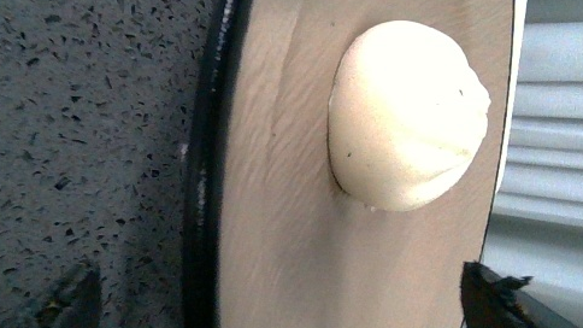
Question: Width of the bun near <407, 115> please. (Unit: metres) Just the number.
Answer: 0.045

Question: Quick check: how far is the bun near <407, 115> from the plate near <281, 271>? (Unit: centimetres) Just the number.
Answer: 5.3

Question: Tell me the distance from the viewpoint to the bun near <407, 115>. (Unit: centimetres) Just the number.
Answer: 12.5

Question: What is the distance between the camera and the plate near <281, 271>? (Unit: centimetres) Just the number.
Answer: 12.9

